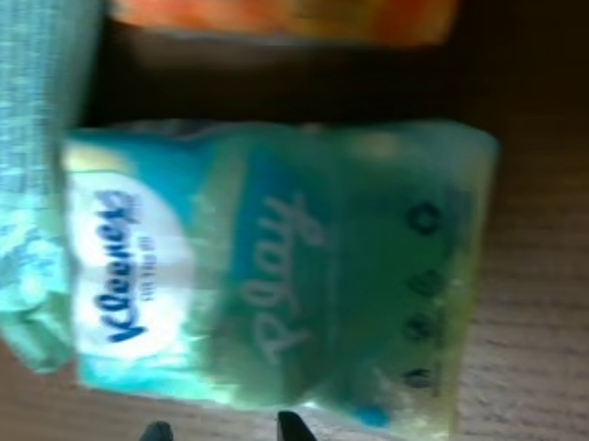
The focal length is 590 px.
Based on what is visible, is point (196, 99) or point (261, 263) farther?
point (196, 99)

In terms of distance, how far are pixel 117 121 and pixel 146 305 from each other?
4.6 centimetres

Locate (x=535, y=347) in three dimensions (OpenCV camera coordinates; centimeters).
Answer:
(4.8, 2.6, 12.6)

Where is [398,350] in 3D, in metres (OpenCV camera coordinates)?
(0.016, 0.021, 0.096)

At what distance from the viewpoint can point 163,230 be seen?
10.2cm

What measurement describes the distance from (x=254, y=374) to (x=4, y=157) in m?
0.060

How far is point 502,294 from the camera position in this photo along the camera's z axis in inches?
4.89

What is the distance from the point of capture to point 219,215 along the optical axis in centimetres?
9.9

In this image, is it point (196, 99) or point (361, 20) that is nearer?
point (361, 20)

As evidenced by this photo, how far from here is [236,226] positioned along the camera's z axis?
99 mm

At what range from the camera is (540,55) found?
0.114 metres

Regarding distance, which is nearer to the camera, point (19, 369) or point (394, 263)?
point (394, 263)

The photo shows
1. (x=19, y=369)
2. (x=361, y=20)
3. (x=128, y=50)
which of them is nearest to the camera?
(x=361, y=20)

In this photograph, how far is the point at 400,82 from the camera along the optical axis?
118 mm

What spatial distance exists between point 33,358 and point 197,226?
5.2 centimetres

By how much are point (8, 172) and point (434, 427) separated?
86 mm

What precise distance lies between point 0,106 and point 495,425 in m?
0.118

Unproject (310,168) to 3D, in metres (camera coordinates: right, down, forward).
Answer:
(0.002, -0.008, 0.097)

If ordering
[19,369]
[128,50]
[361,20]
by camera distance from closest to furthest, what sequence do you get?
[361,20] < [128,50] < [19,369]

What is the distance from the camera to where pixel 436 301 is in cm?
9.4

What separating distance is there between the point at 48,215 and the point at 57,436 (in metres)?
0.079

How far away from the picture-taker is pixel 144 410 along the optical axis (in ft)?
0.477

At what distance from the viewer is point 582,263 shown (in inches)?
4.74
